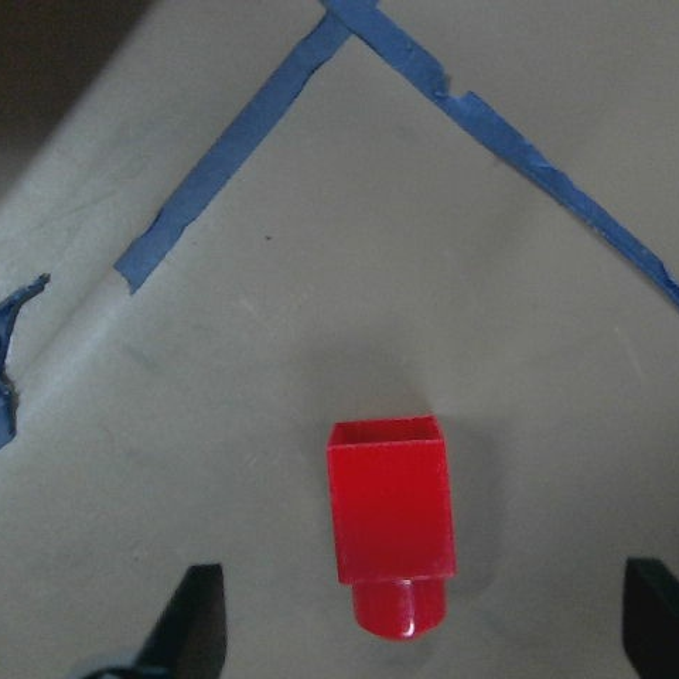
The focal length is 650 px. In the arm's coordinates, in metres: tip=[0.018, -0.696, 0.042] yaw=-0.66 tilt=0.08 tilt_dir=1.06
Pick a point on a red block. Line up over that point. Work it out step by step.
Red block: pixel (389, 487)
Spot straight below the gripper: (419, 566)
Error right in the image ≈ -0.007 m
Error up in the image ≈ 0.021 m
Image right, in the arm's axes = (cos(yaw), sin(yaw)) = (cos(-0.66), sin(-0.66)) = (0.790, -0.613)
Image up, in the arm's axes = (-sin(yaw), cos(yaw)) = (0.613, 0.790)
Move = error right * image right + error up * image up = -0.007 * (0.790, -0.613) + 0.021 * (0.613, 0.790) = (0.007, 0.021) m
Target = tip + move = (0.018, -0.696) + (0.007, 0.021) = (0.025, -0.675) m
Distance to move = sqrt(0.007^2 + 0.021^2) = 0.022 m
Already lined up (within 0.02 m)? 0.022 >= 0.02, so no
